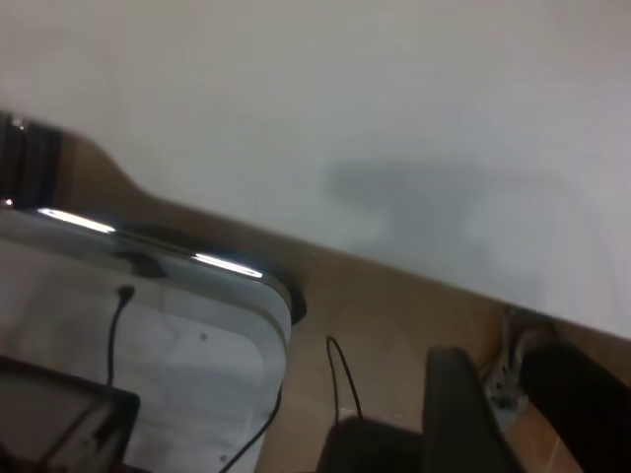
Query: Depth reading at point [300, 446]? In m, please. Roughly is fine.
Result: 1.4 meters
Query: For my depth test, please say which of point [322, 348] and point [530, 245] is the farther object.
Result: Point [322, 348]
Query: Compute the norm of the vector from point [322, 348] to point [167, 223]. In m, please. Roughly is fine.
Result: 0.4 meters
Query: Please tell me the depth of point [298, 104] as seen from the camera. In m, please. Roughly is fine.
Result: 0.4 meters
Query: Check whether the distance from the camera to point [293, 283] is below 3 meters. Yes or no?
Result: Yes
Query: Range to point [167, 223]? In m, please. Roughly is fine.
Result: 1.3 meters
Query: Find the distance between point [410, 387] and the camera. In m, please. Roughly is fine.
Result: 1.3 meters
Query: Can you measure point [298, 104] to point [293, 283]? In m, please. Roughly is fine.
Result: 0.9 meters
